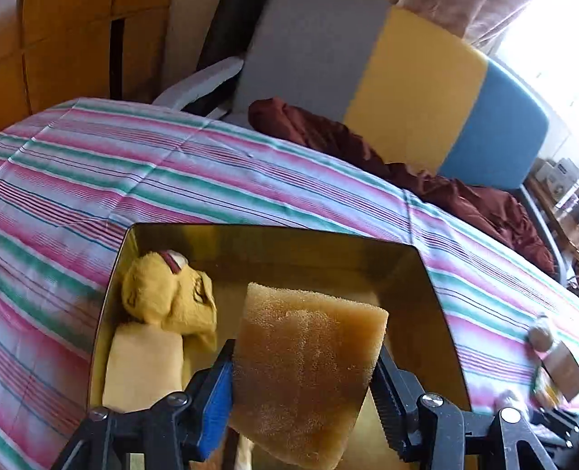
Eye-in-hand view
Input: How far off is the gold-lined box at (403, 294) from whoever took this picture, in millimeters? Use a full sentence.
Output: The camera is separated from the gold-lined box at (403, 294) by 271 millimeters.
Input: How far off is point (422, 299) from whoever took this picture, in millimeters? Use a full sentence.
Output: The camera is separated from point (422, 299) by 243 millimeters.
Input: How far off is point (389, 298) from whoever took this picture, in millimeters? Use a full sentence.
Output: The camera is separated from point (389, 298) by 278 millimeters.
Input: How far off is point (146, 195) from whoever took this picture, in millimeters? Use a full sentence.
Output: The camera is separated from point (146, 195) by 298 millimeters.
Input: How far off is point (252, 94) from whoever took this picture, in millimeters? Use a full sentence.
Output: The camera is separated from point (252, 94) by 858 millimeters.
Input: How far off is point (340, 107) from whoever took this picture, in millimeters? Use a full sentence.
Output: The camera is separated from point (340, 107) by 835 millimeters.
